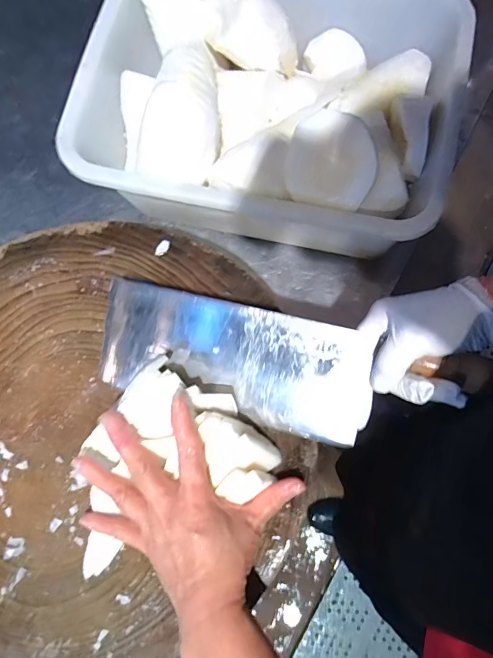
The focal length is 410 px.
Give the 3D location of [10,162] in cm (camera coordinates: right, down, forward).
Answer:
(-29.9, -21.1, 60.2)

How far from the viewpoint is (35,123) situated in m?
0.63

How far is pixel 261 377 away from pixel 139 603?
8.33 inches

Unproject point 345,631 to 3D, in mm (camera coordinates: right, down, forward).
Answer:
(266, 805, 1013)

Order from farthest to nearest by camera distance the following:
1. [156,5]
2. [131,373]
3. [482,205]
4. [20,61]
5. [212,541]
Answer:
[482,205]
[20,61]
[156,5]
[131,373]
[212,541]

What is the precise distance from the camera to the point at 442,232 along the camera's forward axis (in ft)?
4.25

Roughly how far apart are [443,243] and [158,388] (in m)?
1.27

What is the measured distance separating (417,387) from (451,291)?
0.263 feet

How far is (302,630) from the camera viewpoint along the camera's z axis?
3.375ft

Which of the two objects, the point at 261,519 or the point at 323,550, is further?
the point at 323,550

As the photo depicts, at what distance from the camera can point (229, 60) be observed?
51.6 centimetres

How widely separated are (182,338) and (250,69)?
1.107ft

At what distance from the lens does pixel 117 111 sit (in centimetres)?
51.2

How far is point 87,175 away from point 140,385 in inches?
8.81

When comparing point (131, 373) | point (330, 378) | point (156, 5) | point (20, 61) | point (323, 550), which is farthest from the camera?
point (323, 550)

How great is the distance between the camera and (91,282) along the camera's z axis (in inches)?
16.85

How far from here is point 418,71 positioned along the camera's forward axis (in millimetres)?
471

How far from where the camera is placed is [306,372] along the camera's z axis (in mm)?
356

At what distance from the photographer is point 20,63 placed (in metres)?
0.65

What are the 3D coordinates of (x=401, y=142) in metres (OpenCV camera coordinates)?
(0.160, -0.187, 0.420)

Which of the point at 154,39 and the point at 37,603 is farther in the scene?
the point at 154,39

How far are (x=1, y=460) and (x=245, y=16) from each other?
0.49 meters

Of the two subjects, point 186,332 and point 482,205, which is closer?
point 186,332
